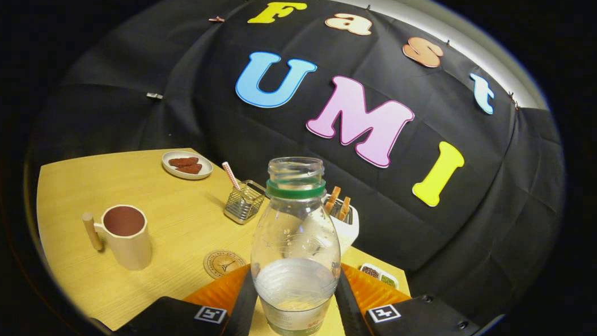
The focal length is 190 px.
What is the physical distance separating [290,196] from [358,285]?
0.081 metres

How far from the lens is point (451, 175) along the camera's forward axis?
1.938ft

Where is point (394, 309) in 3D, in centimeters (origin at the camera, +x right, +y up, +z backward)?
(4.9, -7.6, -5.5)

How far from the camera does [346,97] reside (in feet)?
2.154

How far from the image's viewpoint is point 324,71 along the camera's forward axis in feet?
2.180

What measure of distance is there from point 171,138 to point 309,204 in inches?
44.32

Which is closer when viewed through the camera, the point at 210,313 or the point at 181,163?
the point at 210,313

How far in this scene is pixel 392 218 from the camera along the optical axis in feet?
2.165

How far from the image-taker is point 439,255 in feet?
1.993

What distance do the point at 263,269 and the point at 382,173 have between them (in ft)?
2.160

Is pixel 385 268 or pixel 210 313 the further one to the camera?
pixel 385 268

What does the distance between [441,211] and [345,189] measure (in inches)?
18.30

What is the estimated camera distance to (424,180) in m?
0.621

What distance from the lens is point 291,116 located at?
2.326 feet

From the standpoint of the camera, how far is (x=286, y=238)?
9.3 cm

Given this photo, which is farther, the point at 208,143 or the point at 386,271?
the point at 208,143

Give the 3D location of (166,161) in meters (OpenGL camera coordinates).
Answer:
(-0.495, 0.046, -0.578)

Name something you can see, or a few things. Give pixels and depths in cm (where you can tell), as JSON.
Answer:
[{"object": "wooden table", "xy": [117, 177]}, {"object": "clear plastic bottle", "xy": [295, 244]}, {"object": "cream cup", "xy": [127, 236]}, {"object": "small dish", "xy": [380, 275]}, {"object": "wire basket", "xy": [244, 202]}, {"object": "round cork coaster", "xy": [223, 263], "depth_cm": 30.3}]
